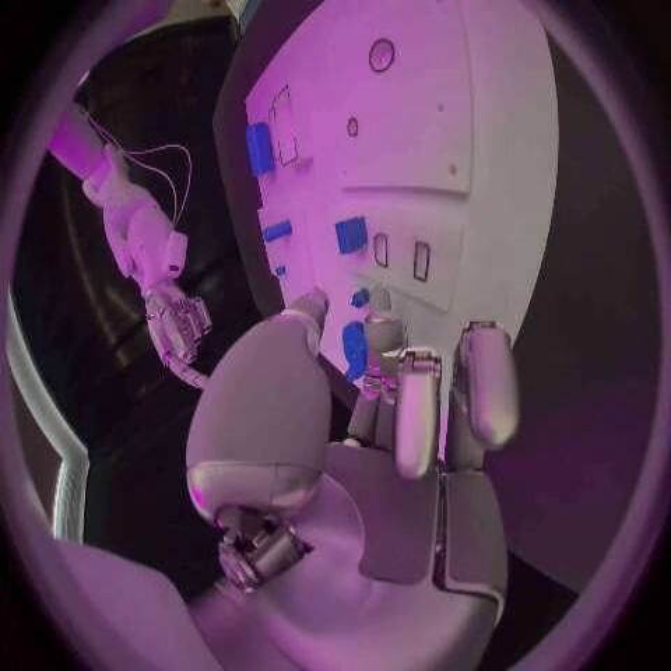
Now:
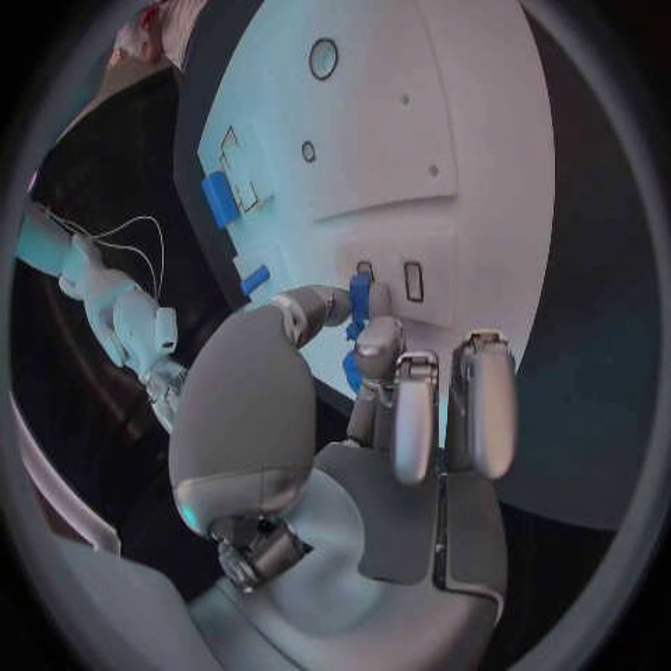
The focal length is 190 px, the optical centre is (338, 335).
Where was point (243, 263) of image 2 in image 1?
[268, 214]
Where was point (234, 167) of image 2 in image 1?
[280, 122]
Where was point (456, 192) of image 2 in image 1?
[469, 191]
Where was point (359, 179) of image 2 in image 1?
[391, 161]
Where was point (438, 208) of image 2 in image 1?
[452, 203]
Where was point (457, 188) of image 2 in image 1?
[470, 187]
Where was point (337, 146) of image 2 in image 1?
[378, 129]
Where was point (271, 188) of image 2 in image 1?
[312, 150]
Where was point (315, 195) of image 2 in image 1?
[350, 165]
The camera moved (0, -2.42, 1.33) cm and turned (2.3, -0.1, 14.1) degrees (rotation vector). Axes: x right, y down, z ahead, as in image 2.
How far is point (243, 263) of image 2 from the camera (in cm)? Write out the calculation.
In image 1: (268, 214)
Lens distortion: too large to triangulate
Depth ≈ 27.7 cm
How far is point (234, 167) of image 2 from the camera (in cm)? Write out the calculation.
In image 1: (280, 122)
Lens distortion: too large to triangulate
Depth ≈ 14.6 cm
